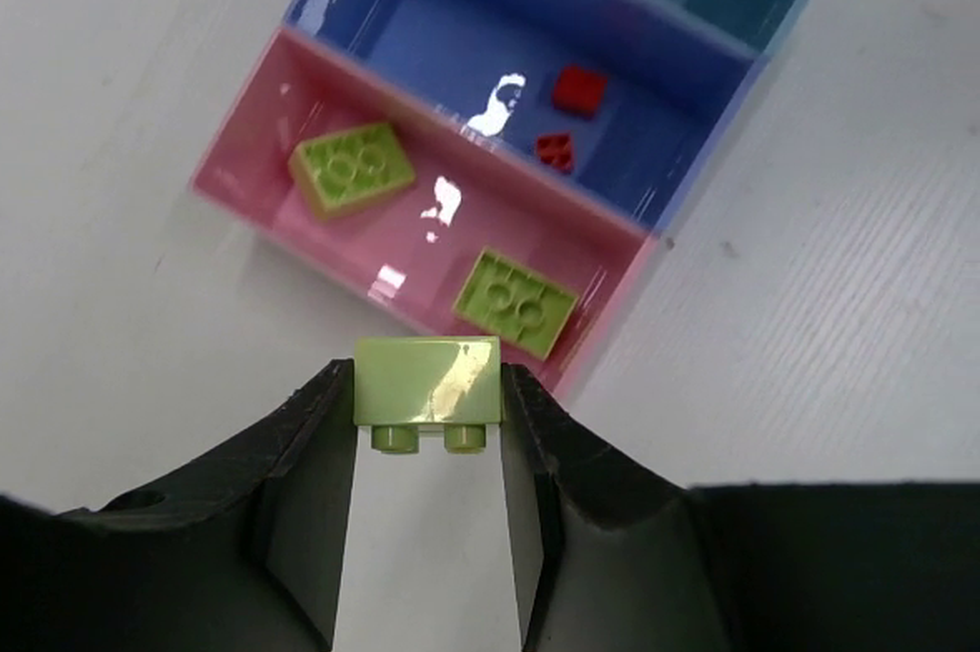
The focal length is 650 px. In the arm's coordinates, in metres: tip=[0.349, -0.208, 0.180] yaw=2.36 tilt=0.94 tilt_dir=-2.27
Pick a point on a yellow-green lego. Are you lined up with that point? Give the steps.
Yellow-green lego: at (350, 170)
Spot straight below the gripper: (426, 376)
Error right in the image ≈ -0.058 m
Error up in the image ≈ 0.084 m
Image right, in the arm's axes = (cos(yaw), sin(yaw)) = (cos(2.36), sin(2.36)) = (-0.710, 0.704)
Image up, in the arm's axes = (-sin(yaw), cos(yaw)) = (-0.704, -0.710)
Move = error right × image right + error up × image up = -0.058 × (-0.710, 0.704) + 0.084 × (-0.704, -0.710) = (-0.018, -0.100) m
Goal = tip + move = (0.349, -0.208) + (-0.018, -0.100) = (0.331, -0.308) m
Distance to move = √((-0.018)² + (-0.100)²) = 0.102 m
Lined up (within 0.02 m)? 0.102 ≥ 0.02, so no
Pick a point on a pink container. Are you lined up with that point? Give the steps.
Pink container: at (405, 253)
Spot straight below the gripper: (426, 376)
Error right in the image ≈ -0.037 m
Error up in the image ≈ 0.048 m
Image right, in the arm's axes = (cos(yaw), sin(yaw)) = (cos(2.36), sin(2.36)) = (-0.710, 0.704)
Image up, in the arm's axes = (-sin(yaw), cos(yaw)) = (-0.704, -0.710)
Move = error right × image right + error up × image up = -0.037 × (-0.710, 0.704) + 0.048 × (-0.704, -0.710) = (-0.008, -0.060) m
Goal = tip + move = (0.349, -0.208) + (-0.008, -0.060) = (0.341, -0.268) m
Distance to move = √((-0.008)² + (-0.060)²) = 0.061 m
Lined up (within 0.02 m)? 0.061 ≥ 0.02, so no
